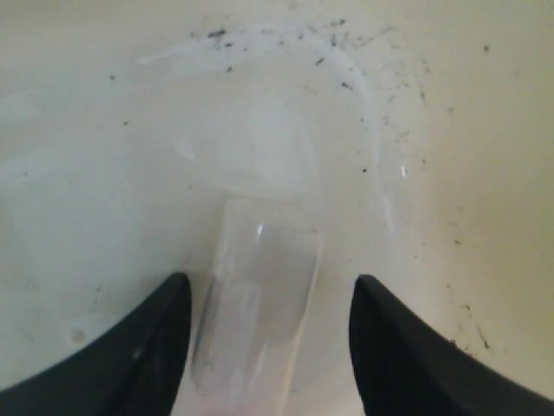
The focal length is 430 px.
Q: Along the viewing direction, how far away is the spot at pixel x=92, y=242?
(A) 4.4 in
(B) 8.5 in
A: A
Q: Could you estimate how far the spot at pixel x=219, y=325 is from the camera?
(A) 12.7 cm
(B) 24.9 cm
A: A
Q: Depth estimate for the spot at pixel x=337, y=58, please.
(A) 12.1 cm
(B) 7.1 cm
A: A
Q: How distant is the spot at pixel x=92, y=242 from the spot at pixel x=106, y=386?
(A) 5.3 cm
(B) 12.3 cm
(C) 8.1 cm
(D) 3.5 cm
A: A
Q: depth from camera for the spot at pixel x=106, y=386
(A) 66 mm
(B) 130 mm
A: A
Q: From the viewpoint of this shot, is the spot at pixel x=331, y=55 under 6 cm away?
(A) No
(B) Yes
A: A
